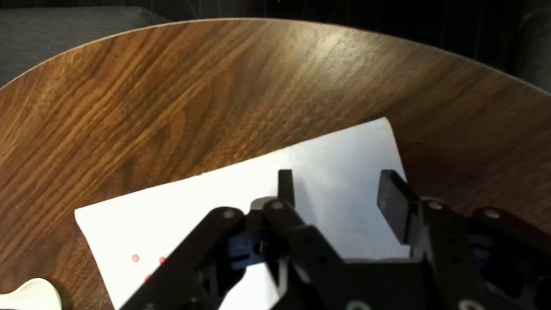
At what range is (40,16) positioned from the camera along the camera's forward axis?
976mm

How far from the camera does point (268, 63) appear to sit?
0.599 feet

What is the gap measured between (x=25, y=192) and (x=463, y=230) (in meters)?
0.295

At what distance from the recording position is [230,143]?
0.652 ft

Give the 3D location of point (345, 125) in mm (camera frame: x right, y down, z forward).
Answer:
(38, -17, 180)

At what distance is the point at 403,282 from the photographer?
8.8 cm

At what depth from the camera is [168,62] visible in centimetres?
19.6

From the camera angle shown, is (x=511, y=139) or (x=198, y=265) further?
(x=511, y=139)

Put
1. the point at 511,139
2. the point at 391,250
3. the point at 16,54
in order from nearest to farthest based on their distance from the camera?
the point at 511,139 → the point at 391,250 → the point at 16,54

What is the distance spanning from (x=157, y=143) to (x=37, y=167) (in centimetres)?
10.7

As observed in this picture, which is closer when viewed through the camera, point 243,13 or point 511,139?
point 511,139

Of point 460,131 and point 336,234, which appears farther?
point 336,234

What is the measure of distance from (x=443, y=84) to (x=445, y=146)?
0.033 meters

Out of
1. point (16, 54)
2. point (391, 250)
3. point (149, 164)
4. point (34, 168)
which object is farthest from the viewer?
point (16, 54)

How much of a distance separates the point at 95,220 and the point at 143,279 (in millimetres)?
57

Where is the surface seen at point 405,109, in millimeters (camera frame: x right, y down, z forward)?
(69, -25, 171)

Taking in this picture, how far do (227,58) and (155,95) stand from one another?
55mm

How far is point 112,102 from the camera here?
0.695 ft

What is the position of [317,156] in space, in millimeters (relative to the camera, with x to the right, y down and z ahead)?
(24, 0, 188)

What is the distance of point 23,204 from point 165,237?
0.411 feet

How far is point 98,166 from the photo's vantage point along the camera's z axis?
22.6 cm

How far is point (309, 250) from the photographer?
0.299 ft

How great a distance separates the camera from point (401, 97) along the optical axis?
0.170m
